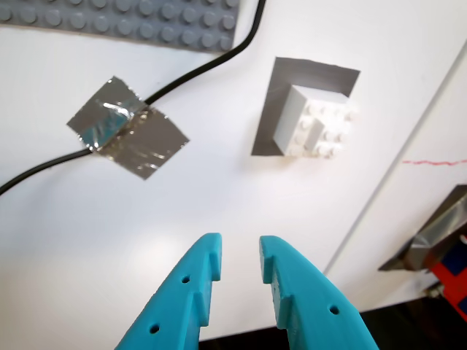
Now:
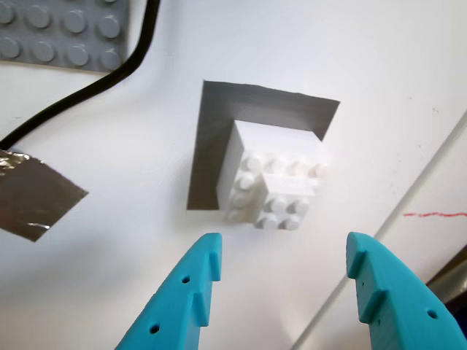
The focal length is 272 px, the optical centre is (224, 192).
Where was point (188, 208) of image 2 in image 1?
[252, 153]
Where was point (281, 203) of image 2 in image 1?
[332, 134]
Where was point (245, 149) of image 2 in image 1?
[307, 99]
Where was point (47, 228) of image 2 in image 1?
[156, 168]
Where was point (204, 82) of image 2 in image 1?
[276, 58]
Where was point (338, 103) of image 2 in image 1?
[359, 72]
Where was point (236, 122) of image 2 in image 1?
[293, 86]
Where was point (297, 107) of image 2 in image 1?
[333, 75]
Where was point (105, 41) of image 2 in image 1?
[223, 31]
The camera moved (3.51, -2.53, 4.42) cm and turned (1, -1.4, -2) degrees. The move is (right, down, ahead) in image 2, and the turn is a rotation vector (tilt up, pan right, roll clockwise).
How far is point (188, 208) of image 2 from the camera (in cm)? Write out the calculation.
Same point in image 1: (252, 153)
Lens distortion: small
Corrected for the turn = (252, 153) rotated by (-1, 1.4, 2) degrees = (260, 159)
Disparity in x = 260 − 188 = 72 px
Pixels from centre = 260 − 224 = 36 px
Depth = (focal length × move right − pixels from centre × move ahead) / disparity = (272 × 3.51 − 36 × 4.42) / 72 = (954.72 − 159.12) / 72 = 795.6 / 72 = 11.1 cm
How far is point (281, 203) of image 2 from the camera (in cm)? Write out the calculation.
Same point in image 1: (332, 134)
Lens distortion: small
Corrected for the turn = (332, 134) rotated by (-1, 1.4, 2) degrees = (341, 142)
Disparity in y = 142 − 203 = -61 px
Pixels from centre = 142 − 192 = -50 px
Depth = (focal length × move down − pixels from centre × move ahead) / disparity = (272 × (-2.53) − (-50) × 4.42) / (-61) = (-688.16 − (-221)) / (-61) = -467.16 / (-61) = 7.7 cm
